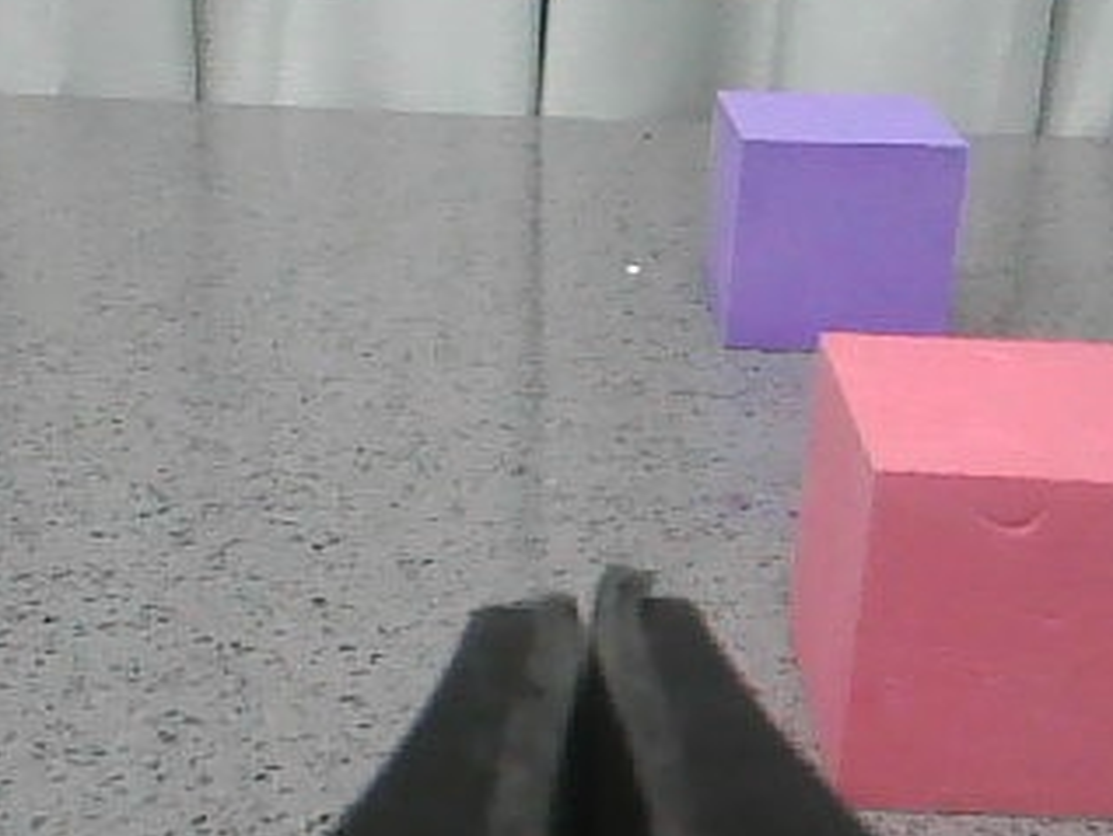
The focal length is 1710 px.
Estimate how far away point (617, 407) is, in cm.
43.0
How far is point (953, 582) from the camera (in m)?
0.263
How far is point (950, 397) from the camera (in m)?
0.286
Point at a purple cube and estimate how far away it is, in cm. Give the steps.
Position in the image: (838, 187)
Opposite edges: (717, 218), (958, 226)
Apparent size = √((958 − 717)² + (226 − 218)²) = 241 px
Physical size ≈ 6.5 cm
Depth = focal length × physical size ÷ apparent size = 1710 × 6.5 ÷ 241 = 46.1 cm
